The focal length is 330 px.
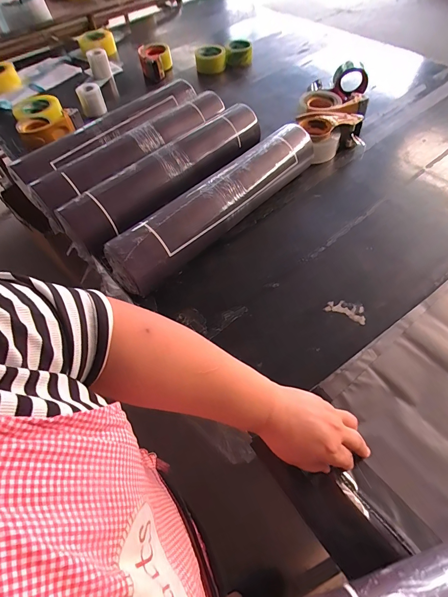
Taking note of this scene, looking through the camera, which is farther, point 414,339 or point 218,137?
point 218,137

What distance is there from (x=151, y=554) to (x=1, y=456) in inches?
5.73

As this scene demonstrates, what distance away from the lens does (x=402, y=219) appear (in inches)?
26.44

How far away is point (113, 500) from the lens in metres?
0.222

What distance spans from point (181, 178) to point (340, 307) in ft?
1.372

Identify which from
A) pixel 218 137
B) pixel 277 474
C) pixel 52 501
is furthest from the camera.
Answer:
pixel 218 137

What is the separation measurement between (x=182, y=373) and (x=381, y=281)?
422 mm

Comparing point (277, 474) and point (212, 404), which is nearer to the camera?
point (212, 404)

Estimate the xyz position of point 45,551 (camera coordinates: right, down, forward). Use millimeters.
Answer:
(-90, 127, 167)

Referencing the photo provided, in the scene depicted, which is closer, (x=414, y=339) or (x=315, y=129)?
(x=414, y=339)

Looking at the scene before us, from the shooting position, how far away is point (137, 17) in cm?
152.7

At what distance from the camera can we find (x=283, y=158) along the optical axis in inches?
26.82

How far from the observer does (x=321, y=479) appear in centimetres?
41.2

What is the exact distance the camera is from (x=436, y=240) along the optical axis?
0.630 m

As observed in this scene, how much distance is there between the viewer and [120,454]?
24.4 cm

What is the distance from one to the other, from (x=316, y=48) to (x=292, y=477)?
1.315m

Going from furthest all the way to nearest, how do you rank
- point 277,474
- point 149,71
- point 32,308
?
point 149,71 → point 277,474 → point 32,308

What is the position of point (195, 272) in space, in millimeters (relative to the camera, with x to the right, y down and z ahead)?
(-53, -48, 621)

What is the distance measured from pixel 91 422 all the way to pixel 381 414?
0.381 meters

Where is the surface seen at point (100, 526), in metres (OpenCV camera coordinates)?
(-0.076, 0.141, 0.204)

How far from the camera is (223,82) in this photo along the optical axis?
3.542 feet

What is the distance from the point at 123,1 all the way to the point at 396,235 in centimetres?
159.5

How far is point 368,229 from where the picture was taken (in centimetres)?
65.9
